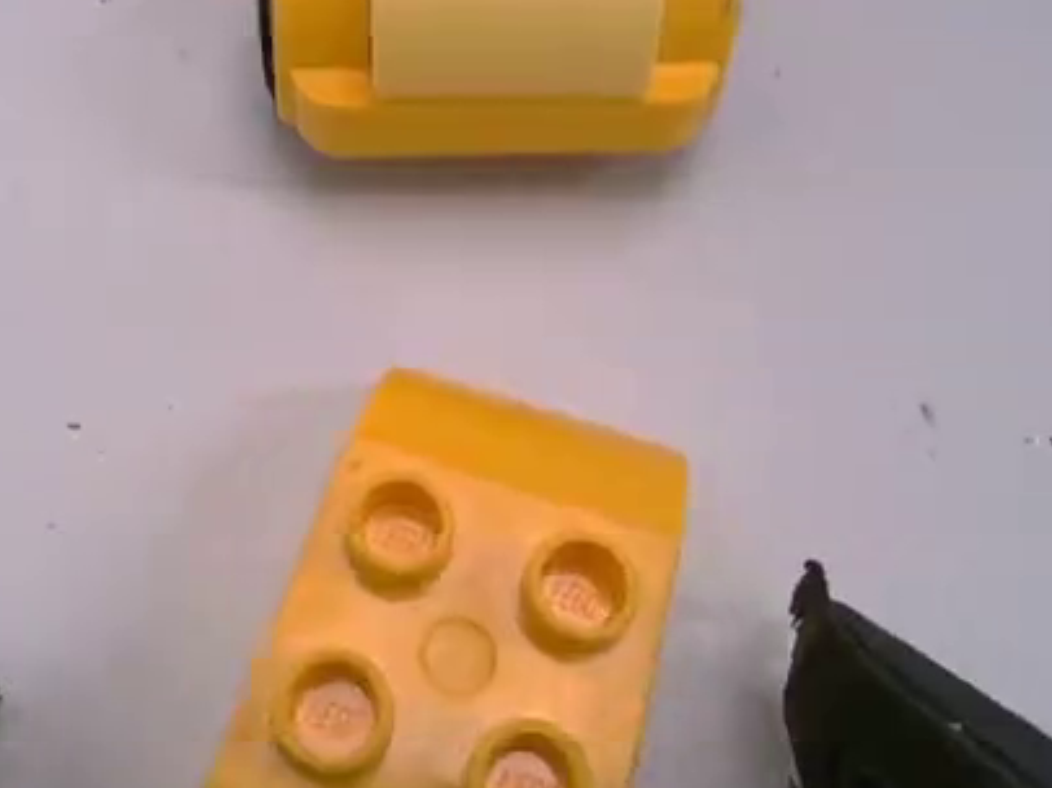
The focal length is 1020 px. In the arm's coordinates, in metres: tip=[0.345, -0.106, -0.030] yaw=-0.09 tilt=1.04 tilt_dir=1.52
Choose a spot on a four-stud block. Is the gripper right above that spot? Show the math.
Four-stud block: at (491, 628)
Going straight down, the gripper lands at: (382, 662)
Error right in the picture ≈ 0.010 m
Error up in the picture ≈ 0.000 m
Picture right, in the arm's axes = (cos(yaw), sin(yaw)) = (cos(-0.09), sin(-0.09)) = (0.996, -0.090)
Picture up, in the arm's axes = (-sin(yaw), cos(yaw)) = (0.090, 0.996)
Move = error right × picture right + error up × picture up = 0.010 × (0.996, -0.090) + 0.000 × (0.090, 0.996) = (0.010, -0.001) m
New position = tip + move = (0.345, -0.106) + (0.010, -0.001) = (0.355, -0.107) m
Distance to move = √(0.010² + (-0.001)²) = 0.010 m
Lined up (within 0.02 m)? 0.010 < 0.02, so yes
